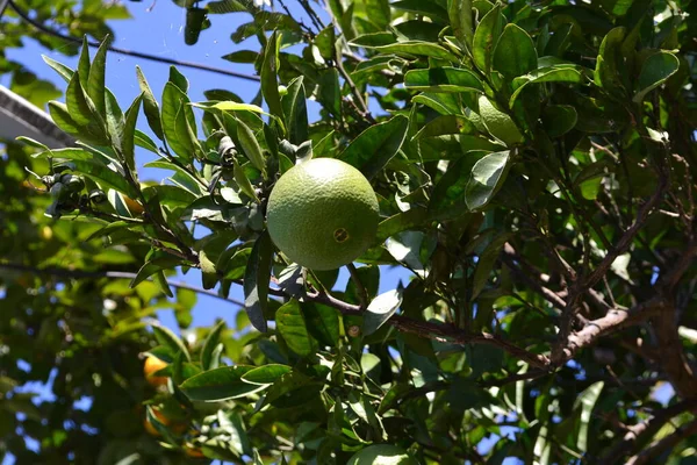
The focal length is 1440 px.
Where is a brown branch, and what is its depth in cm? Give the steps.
Position in the image: (437, 330)
Opposite edges: (274, 291), (548, 360)
Size in the image = sqrt((548 - 274)^2 + (360 - 291)^2) = 283 px
Actual size ≈ 20.6 cm
Distance from the camera = focal length * actual size / size in the image = 1440 * 20.6 / 283 = 104.8 cm
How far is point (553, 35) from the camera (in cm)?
107.0
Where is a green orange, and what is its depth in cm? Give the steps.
Position in the image: (323, 214)
Opposite edges: (266, 219), (378, 209)
Size in the image = sqrt((378 - 266)^2 + (219 - 209)^2) = 112 px
Actual size ≈ 7.0 cm
Distance from the camera = focal length * actual size / size in the image = 1440 * 7.0 / 112 = 90.0 cm
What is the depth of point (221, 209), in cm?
96.6
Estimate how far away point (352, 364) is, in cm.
112.4
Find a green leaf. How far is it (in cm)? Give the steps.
Position in the image: (258, 281)
Opposite edges: (254, 327), (264, 231)
Size in the image = sqrt((264 - 254)^2 + (327 - 231)^2) = 97 px
Actual size ≈ 6.3 cm
Distance from the camera = focal length * actual size / size in the image = 1440 * 6.3 / 97 = 93.5 cm
